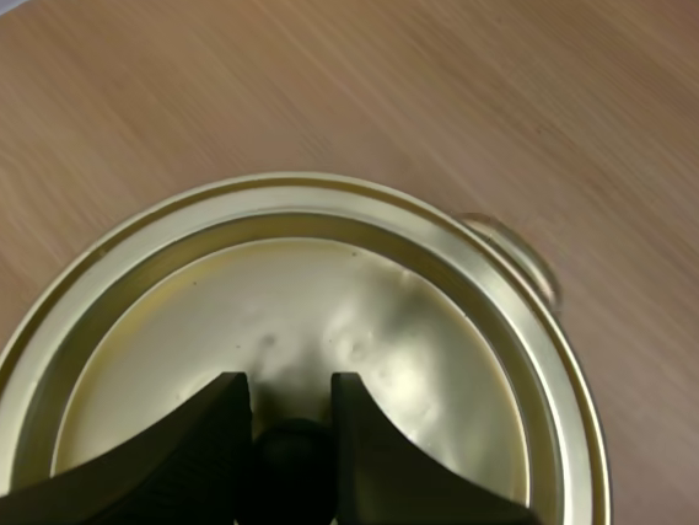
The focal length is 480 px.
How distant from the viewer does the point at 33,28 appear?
265 mm

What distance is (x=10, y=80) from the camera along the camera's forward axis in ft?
0.833

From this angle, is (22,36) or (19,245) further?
(22,36)

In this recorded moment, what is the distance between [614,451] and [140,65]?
315 mm

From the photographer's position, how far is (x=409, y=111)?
27.0 cm

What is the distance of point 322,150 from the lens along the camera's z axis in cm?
25.8

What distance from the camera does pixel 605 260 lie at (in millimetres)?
253

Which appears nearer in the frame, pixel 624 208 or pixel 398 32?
pixel 624 208

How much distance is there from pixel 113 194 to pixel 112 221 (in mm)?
15

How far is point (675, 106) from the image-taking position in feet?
0.943

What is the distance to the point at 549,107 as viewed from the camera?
0.279m

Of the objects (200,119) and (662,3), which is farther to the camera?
(662,3)

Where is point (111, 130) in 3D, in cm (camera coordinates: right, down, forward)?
(-12.6, -7.0, 25.1)

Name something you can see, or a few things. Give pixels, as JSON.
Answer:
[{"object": "black knob", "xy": [289, 501]}]

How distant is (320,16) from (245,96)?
0.232ft

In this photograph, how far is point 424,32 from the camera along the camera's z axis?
28.8 cm

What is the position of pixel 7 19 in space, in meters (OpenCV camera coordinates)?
(-0.192, -0.137, 0.265)

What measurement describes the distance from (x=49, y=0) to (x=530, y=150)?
287 millimetres
